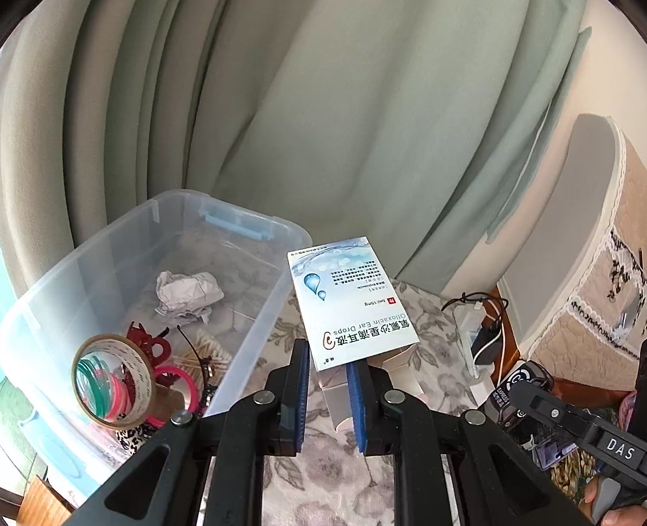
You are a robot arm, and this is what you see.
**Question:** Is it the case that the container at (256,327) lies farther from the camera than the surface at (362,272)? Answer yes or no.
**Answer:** yes

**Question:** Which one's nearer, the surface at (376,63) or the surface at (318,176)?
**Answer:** the surface at (376,63)

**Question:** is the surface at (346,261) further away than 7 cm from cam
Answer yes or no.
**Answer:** yes

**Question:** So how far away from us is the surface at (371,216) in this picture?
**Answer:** roughly 47.1 cm

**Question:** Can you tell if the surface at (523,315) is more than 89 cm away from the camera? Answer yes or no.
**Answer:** no

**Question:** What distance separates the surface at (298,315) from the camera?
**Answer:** roughly 41.8 cm

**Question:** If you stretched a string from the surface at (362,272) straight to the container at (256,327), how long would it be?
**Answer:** roughly 9.2 cm

